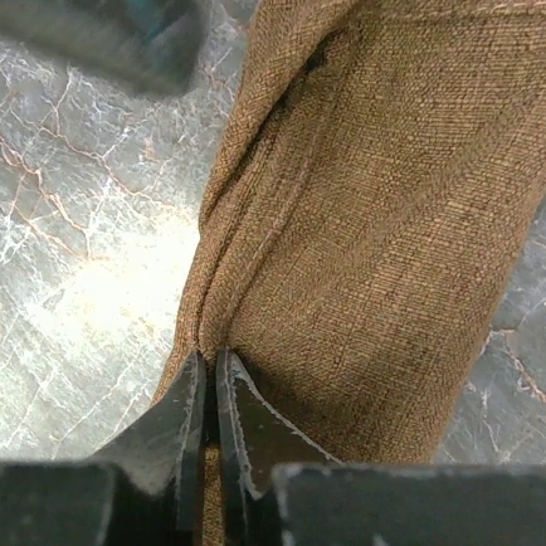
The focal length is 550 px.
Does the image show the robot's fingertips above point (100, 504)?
yes
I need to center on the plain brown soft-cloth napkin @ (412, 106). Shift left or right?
right
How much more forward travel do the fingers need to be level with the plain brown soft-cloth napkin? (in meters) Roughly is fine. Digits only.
0.05
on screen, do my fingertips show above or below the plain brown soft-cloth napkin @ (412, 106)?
below
